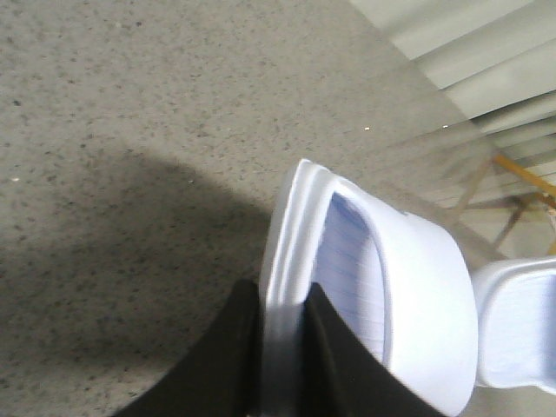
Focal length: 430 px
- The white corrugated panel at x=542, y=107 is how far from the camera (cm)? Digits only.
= 87.2
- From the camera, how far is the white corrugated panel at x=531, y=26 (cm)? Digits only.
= 59.6
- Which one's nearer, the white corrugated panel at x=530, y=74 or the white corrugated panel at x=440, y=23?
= white corrugated panel at x=440, y=23
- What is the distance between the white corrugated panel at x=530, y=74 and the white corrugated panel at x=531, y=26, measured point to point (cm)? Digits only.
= 15.8
